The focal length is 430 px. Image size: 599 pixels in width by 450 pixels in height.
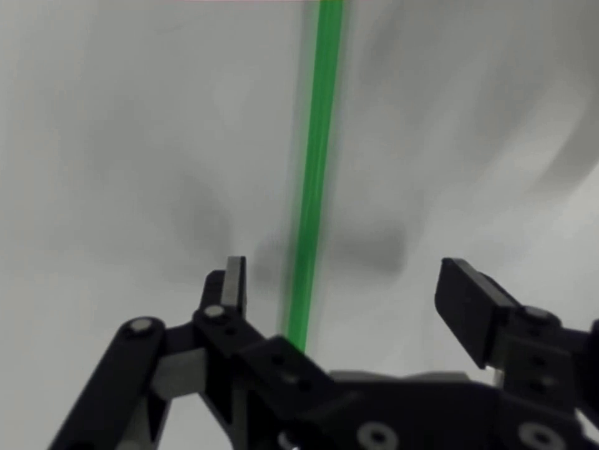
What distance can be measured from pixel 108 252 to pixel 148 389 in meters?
0.08

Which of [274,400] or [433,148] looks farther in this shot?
[433,148]

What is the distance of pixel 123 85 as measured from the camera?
5.66 inches

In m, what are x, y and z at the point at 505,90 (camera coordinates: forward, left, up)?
(0.168, -0.076, 0.050)

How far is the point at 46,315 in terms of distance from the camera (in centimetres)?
15.9

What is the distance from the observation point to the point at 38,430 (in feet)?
0.56

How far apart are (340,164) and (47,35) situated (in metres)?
0.11

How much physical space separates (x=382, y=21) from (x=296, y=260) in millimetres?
93

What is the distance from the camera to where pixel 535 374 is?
0.09 m

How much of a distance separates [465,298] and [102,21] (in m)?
0.15

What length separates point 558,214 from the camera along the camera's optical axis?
18.5 centimetres

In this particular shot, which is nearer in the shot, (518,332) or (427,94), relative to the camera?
(518,332)

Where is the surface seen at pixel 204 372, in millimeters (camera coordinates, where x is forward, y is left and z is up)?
(110, 25, -39)

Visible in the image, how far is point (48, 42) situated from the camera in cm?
13.6

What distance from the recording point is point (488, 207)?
0.587 ft

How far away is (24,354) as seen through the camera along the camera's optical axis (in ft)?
0.53

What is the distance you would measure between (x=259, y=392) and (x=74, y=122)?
4.55 inches

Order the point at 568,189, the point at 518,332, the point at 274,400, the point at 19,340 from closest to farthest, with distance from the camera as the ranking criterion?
the point at 274,400 → the point at 518,332 → the point at 19,340 → the point at 568,189

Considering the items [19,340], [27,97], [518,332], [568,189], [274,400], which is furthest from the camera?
[568,189]

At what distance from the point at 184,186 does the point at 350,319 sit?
0.286 feet

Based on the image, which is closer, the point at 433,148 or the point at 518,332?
the point at 518,332

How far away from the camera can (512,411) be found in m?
0.08

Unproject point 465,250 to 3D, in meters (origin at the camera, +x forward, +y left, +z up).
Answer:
(0.182, -0.067, -0.010)
